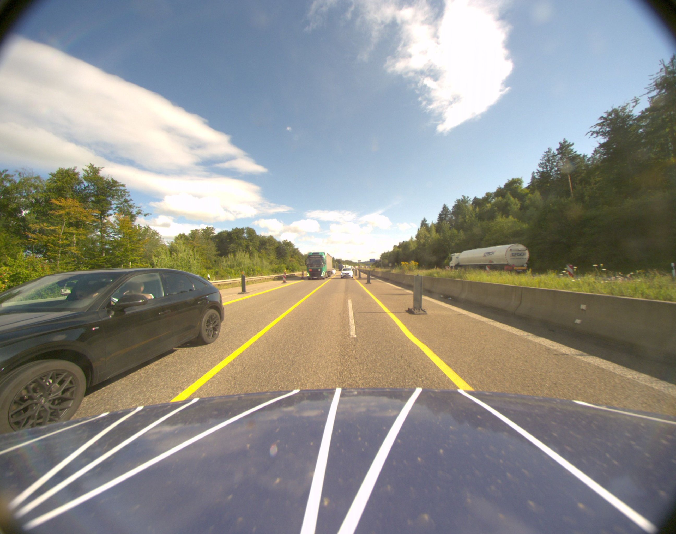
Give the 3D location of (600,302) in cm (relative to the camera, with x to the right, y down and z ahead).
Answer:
(528, 67, 480)

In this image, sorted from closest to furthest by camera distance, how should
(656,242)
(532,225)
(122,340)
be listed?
(122,340)
(656,242)
(532,225)

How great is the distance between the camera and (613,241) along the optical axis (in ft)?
80.8

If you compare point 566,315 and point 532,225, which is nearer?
point 566,315

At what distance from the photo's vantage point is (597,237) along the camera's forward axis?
84.8 ft

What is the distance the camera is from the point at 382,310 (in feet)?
29.5

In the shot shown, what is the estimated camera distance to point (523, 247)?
2216 centimetres

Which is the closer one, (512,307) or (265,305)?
(512,307)

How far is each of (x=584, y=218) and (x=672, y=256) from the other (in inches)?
400

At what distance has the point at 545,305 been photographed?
19.7 feet

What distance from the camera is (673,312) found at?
390 cm

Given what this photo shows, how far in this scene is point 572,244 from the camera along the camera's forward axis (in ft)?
93.6

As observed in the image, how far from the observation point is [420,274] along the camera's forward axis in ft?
56.7

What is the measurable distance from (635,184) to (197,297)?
2854 inches

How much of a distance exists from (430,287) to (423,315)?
7423mm

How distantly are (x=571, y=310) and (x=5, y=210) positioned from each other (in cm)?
8606

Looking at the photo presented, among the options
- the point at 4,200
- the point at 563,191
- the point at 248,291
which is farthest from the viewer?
the point at 563,191

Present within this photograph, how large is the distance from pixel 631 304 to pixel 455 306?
194 inches

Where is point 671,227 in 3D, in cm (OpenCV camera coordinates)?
(2788, -352, 1991)

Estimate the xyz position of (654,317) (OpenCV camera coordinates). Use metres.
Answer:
(5.18, 0.78, 3.91)

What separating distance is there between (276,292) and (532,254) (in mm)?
23246

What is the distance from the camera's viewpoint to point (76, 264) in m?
42.3

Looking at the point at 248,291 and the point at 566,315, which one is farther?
the point at 248,291
